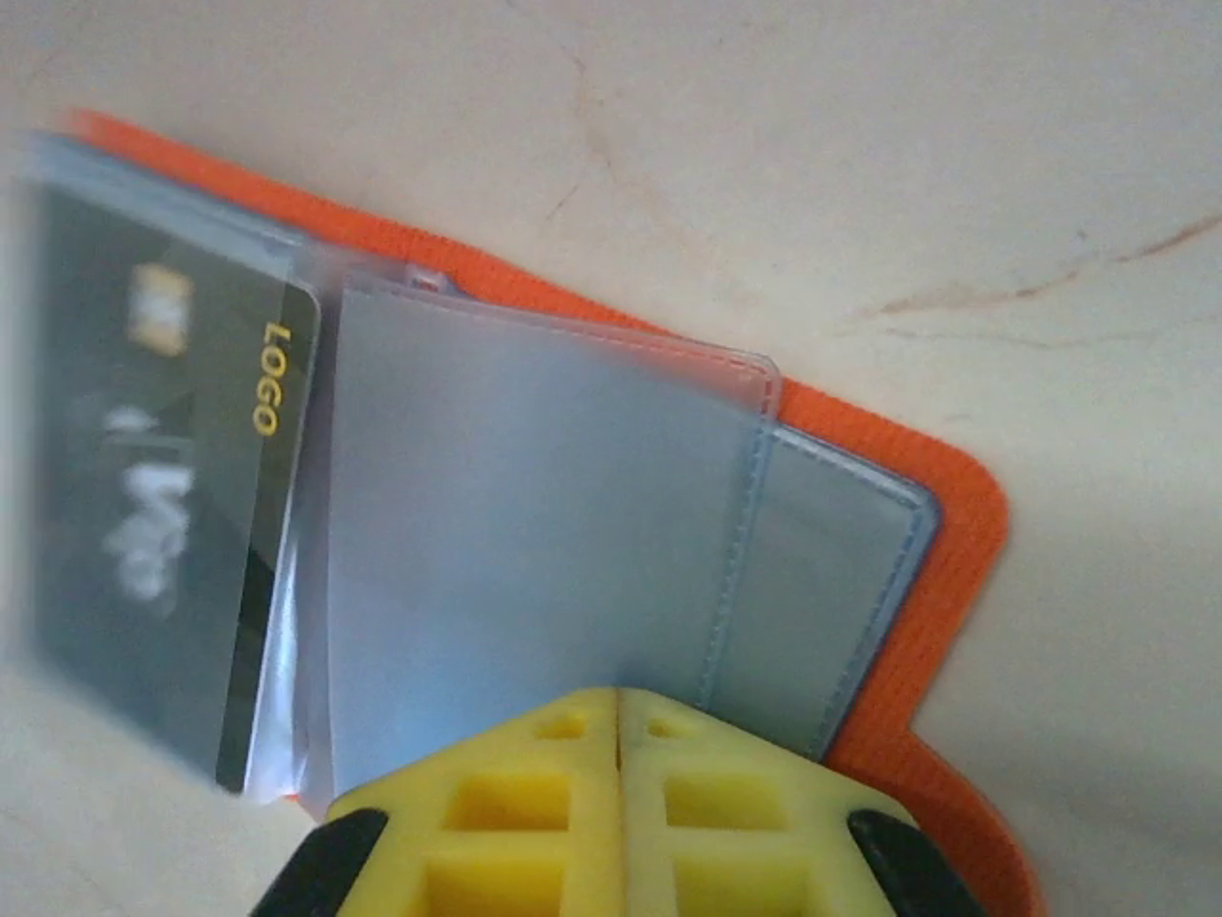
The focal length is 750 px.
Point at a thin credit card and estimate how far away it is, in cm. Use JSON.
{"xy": [176, 333], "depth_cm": 10.7}
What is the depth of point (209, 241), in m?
0.101
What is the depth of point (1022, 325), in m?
0.068
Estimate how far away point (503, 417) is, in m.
0.090
